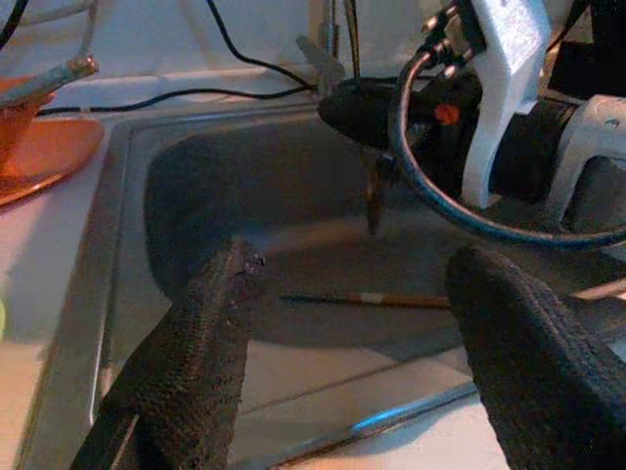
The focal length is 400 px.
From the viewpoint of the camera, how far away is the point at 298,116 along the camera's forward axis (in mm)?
460

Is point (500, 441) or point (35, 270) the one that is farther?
point (35, 270)

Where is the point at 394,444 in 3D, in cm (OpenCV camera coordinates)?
(2.6, 6.7, 12.5)

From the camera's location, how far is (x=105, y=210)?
0.863 ft

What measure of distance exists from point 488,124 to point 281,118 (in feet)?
1.050

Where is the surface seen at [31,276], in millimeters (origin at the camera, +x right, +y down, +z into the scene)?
(-148, 23, 204)

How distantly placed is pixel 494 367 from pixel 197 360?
55 millimetres

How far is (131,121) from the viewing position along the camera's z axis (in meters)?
0.425

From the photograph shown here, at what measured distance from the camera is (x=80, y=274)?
20.4 cm

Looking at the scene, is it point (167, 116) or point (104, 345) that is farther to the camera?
point (167, 116)

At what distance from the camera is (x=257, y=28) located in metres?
0.480

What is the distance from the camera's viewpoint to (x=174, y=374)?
61 mm

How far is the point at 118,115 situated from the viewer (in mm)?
450

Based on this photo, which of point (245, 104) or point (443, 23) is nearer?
point (443, 23)

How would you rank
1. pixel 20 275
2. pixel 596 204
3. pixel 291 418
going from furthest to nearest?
pixel 20 275 > pixel 596 204 > pixel 291 418

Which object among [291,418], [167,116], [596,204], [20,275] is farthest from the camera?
[167,116]

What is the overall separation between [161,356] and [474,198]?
162 millimetres

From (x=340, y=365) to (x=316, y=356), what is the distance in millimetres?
11

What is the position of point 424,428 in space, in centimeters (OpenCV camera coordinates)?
(3.7, 6.4, 12.8)

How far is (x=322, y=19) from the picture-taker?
1.571ft

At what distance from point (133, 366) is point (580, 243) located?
0.149 metres

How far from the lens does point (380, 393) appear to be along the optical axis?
0.453 feet

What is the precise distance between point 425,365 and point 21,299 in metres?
0.189
